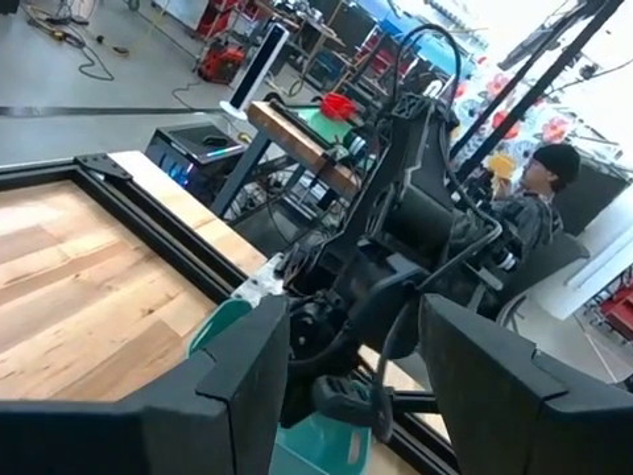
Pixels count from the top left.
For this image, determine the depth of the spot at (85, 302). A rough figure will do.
46 centimeters
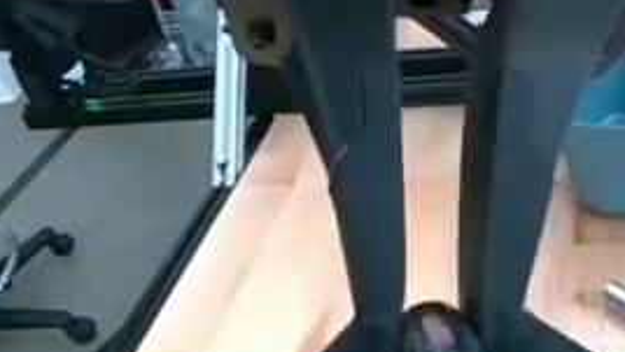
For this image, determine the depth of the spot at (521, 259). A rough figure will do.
12 centimeters
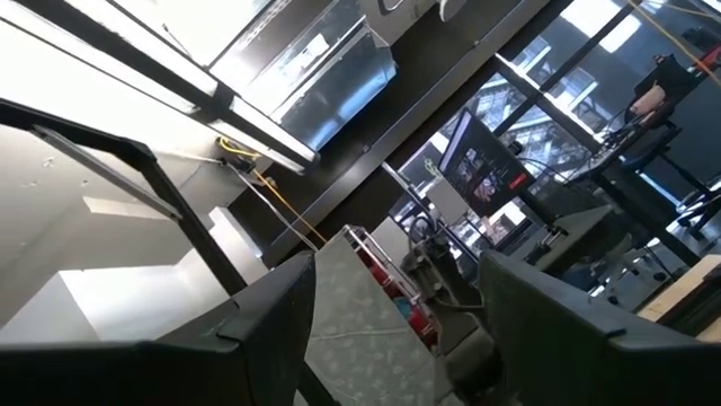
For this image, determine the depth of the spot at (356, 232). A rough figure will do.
263 centimeters
